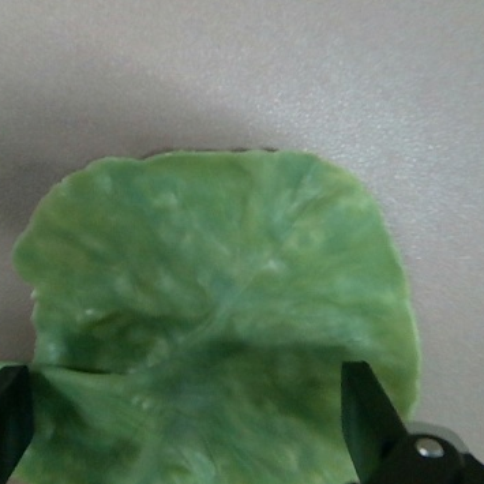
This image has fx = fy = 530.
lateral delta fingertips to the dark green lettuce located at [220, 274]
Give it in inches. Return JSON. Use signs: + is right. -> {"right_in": 0.4}
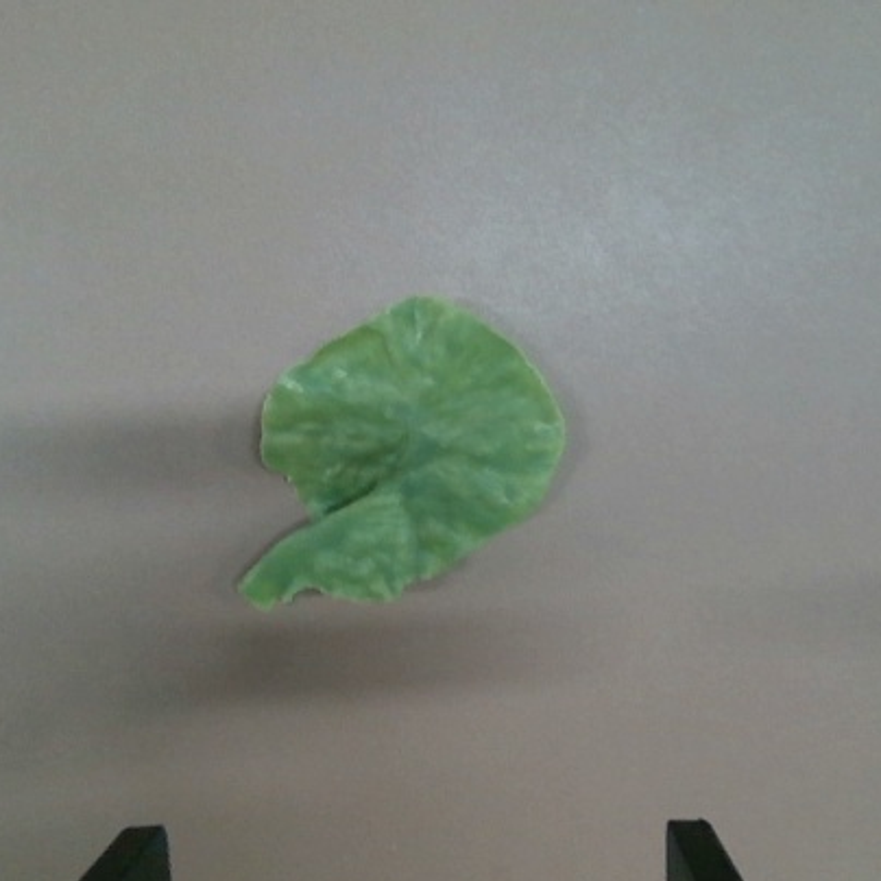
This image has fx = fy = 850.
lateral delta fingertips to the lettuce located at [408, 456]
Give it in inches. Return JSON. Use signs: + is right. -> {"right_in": -0.5}
